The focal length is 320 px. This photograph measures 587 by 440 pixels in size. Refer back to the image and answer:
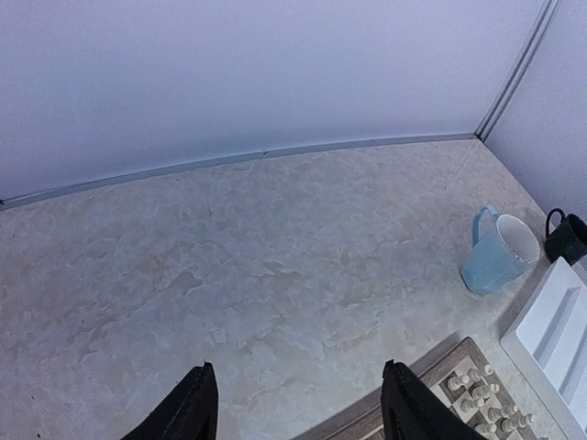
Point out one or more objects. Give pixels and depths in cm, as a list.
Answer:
- dark mug (569, 236): 46.6 cm
- tray (555, 321): 42.0 cm
- light-blue mug (495, 261): 37.3 cm

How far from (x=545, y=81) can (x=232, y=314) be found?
86.6 centimetres

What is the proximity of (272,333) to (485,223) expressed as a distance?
448mm

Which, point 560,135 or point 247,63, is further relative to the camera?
point 560,135

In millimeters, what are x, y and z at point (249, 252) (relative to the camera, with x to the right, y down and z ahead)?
(-59, 41, 414)

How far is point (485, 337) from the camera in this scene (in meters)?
0.388

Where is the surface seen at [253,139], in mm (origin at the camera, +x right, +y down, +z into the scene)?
(-71, -139, 546)

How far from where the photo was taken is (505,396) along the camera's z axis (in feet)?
1.007

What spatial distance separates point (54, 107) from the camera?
1.110ft

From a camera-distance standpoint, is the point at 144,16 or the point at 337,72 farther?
the point at 337,72

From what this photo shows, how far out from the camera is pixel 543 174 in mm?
662

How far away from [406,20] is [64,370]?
0.696 metres

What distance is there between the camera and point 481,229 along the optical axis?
1.735ft

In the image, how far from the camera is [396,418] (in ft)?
0.258

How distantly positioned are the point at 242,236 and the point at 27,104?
359 millimetres

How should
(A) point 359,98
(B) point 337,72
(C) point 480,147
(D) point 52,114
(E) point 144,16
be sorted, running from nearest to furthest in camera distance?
1. (E) point 144,16
2. (D) point 52,114
3. (B) point 337,72
4. (A) point 359,98
5. (C) point 480,147

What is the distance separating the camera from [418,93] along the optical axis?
0.606 m

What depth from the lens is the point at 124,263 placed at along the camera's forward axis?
36.8 cm
